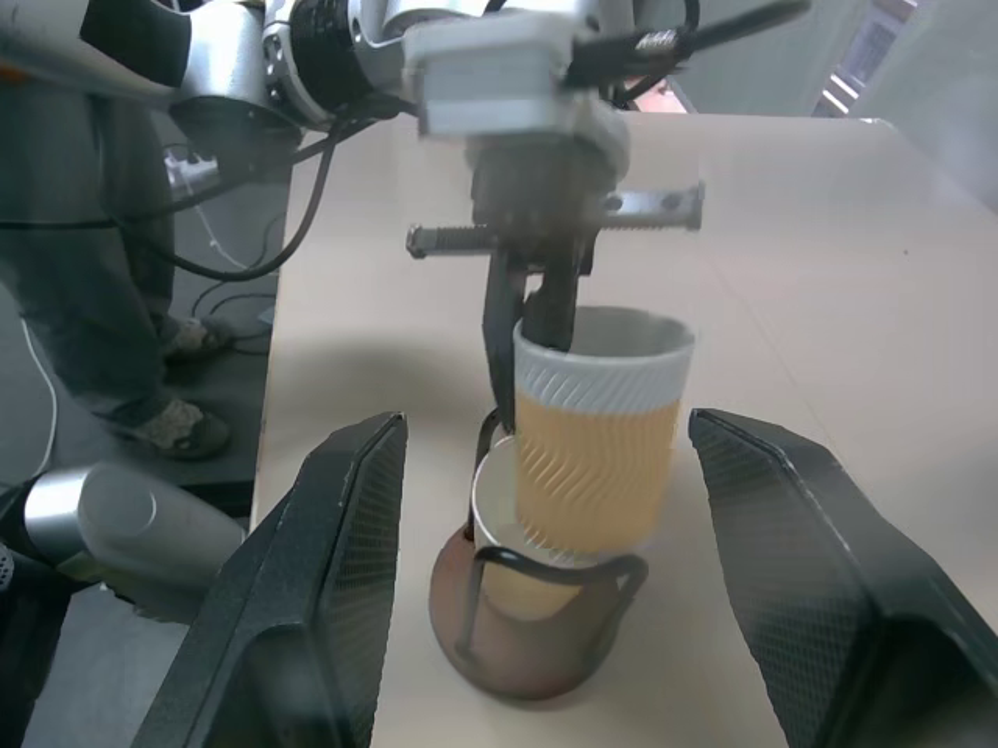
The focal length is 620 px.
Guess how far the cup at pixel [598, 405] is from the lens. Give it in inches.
About 8.0 inches from the camera.
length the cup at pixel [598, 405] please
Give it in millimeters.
Approximately 94 millimeters.
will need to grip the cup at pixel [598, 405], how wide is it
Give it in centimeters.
I'd say 5.6 centimeters.
